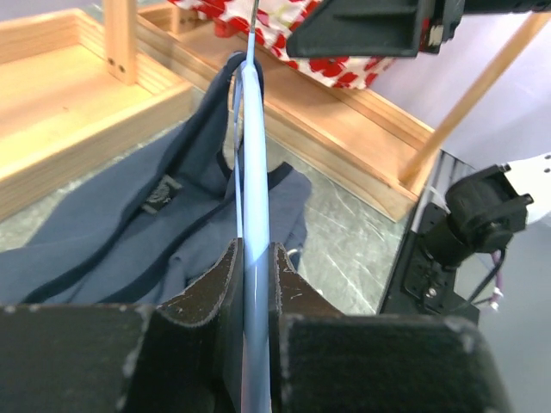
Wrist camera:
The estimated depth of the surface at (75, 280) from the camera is 11.2 inches.
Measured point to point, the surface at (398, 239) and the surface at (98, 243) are 15.6 inches apart.
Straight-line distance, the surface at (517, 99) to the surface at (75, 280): 28.0 inches.
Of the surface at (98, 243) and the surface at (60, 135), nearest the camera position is the surface at (98, 243).
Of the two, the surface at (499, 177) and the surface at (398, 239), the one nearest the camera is the surface at (499, 177).
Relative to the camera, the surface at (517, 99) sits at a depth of 22.9 inches.
